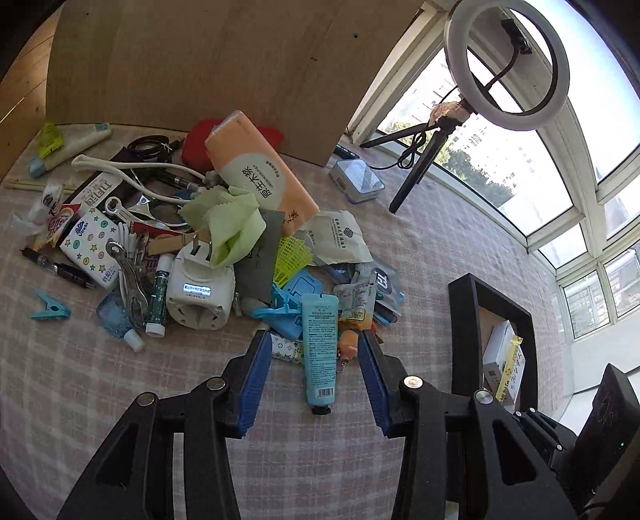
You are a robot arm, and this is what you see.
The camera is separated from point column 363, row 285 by 23.4cm.
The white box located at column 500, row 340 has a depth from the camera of 33.6cm.
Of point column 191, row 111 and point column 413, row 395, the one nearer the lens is point column 413, row 395.
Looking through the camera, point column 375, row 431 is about 22.1cm away.
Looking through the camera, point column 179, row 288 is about 15.4cm away.
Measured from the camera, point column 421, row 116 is 41.6cm away.
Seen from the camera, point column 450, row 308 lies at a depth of 35.2cm.
